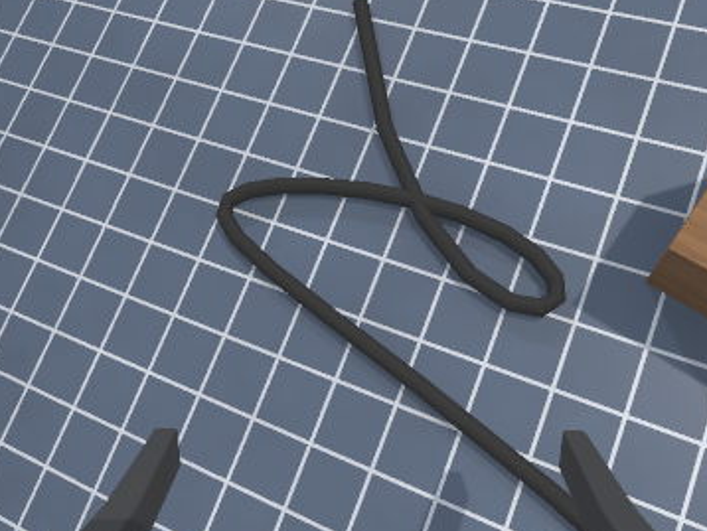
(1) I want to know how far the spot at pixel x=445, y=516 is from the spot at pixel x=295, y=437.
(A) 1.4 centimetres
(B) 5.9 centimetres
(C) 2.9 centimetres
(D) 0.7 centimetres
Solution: B
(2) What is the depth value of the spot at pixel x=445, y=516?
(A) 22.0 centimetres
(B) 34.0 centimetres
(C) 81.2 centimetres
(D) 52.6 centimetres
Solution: A
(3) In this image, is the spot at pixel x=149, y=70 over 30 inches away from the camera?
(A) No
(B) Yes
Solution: A
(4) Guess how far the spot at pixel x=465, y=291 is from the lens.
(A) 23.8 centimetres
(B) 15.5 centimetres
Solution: A
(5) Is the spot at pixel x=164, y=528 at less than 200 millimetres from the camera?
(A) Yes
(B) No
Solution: B
